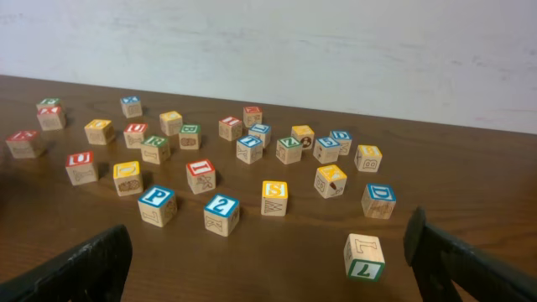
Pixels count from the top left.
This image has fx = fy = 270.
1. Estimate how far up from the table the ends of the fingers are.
165 mm
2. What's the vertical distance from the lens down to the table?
245 mm
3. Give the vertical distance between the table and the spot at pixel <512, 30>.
192 mm
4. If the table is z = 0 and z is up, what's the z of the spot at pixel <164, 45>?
108 mm
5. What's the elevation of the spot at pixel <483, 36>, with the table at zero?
178 mm
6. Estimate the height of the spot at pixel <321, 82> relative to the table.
61 mm
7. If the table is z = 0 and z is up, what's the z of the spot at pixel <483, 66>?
127 mm
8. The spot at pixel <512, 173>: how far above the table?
0 mm
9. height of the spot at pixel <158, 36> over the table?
124 mm
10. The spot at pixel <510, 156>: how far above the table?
0 mm
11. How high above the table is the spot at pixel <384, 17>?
196 mm
